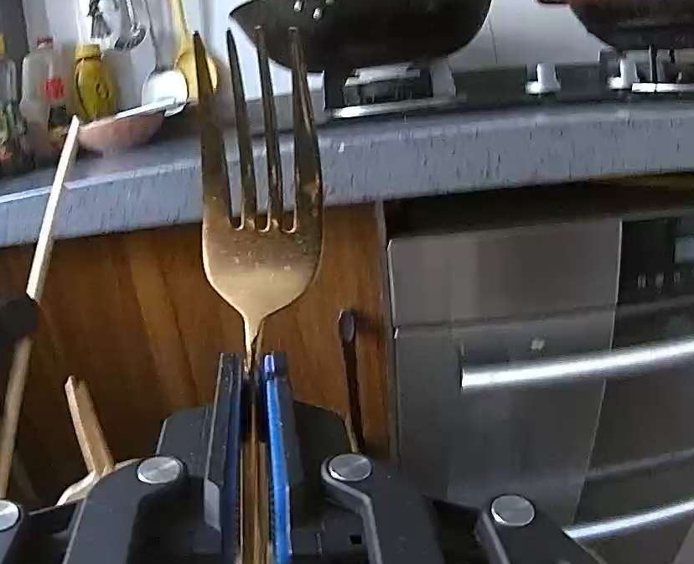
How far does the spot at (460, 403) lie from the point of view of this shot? 45.5 centimeters
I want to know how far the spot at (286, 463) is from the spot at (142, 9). 98.2 centimeters
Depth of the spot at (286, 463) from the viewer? 8.3 centimeters
